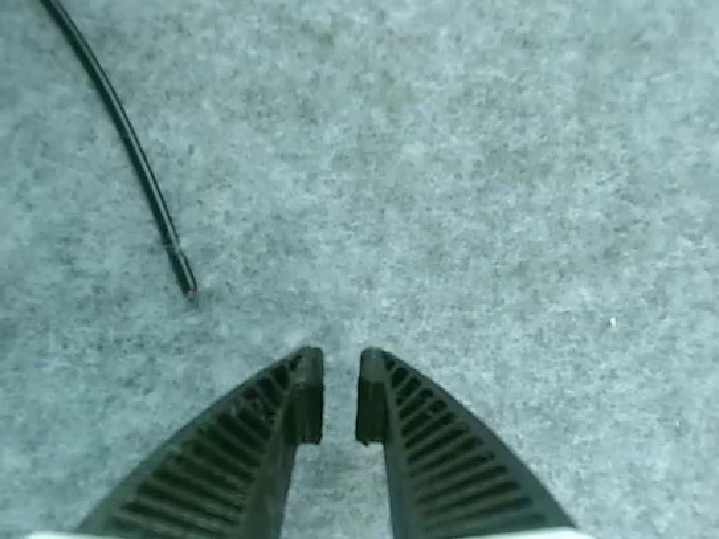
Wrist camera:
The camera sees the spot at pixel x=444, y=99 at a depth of 14.1 centimeters.
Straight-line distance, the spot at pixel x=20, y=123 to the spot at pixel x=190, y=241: 4.7 centimeters.
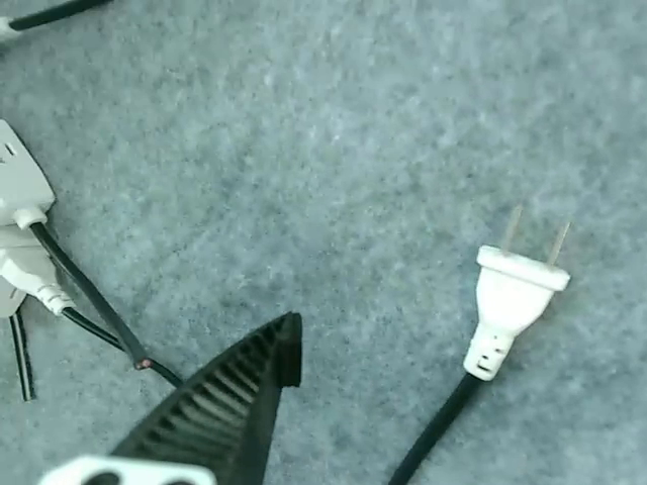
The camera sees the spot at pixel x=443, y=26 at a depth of 13.5 centimeters.
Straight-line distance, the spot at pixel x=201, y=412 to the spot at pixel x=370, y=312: 7.8 centimeters.
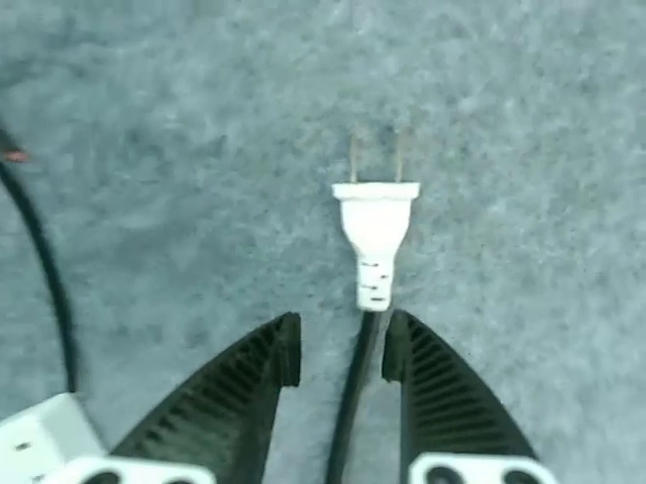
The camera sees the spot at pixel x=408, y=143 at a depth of 13.2 centimeters.
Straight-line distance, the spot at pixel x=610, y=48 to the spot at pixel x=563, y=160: 3.1 centimeters.
